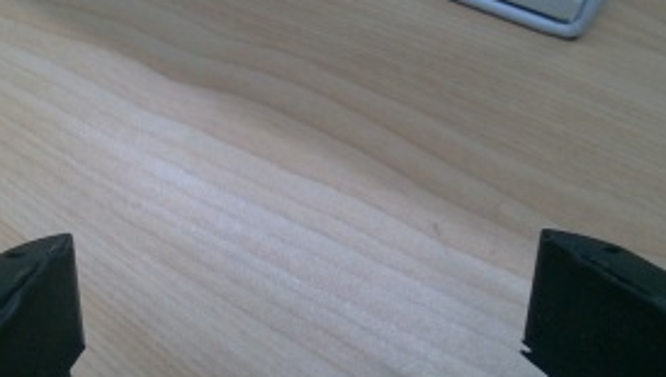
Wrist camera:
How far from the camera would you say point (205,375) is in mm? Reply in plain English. Point (205,375) has a depth from the camera of 115 millimetres.
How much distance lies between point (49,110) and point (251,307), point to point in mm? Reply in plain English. distance from point (49,110) to point (251,307) is roughly 93 millimetres
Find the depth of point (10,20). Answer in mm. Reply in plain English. The distance from the camera to point (10,20) comes out to 182 millimetres.
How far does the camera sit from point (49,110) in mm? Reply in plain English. The camera is separated from point (49,110) by 158 millimetres.
